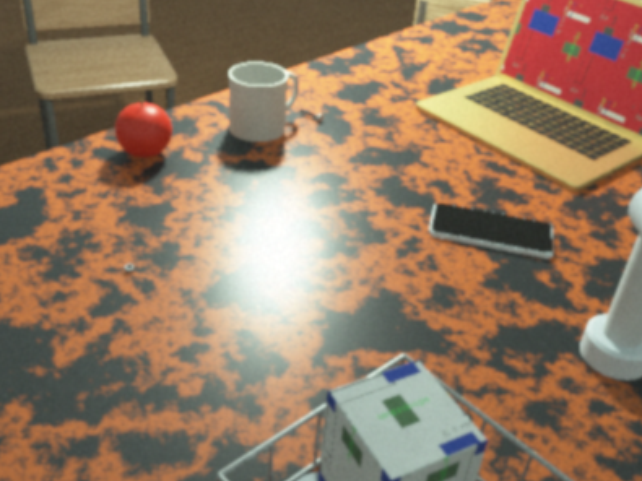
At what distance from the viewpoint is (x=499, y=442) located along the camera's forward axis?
2.302 ft

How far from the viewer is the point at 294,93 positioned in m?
1.193

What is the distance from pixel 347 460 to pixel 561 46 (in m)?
1.026

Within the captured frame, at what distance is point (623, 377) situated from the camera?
0.775 m

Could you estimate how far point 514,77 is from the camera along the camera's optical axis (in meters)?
1.362

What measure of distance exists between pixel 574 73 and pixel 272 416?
34.25 inches

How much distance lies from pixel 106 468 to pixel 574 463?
1.378 feet

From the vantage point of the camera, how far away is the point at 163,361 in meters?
0.755

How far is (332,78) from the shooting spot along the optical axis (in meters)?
1.357

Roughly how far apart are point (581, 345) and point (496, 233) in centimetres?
21.2

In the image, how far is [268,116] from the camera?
1.124 m

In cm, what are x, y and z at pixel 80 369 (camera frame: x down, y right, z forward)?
(12.7, -23.7, 73.8)

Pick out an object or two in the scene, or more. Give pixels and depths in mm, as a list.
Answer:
- laptop (579, 82): 1274 mm
- phone (493, 229): 978 mm
- mug (259, 104): 1109 mm

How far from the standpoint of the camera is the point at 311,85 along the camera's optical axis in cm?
132.7

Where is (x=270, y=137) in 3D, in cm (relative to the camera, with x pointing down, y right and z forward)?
(-15.8, -7.7, 114.7)
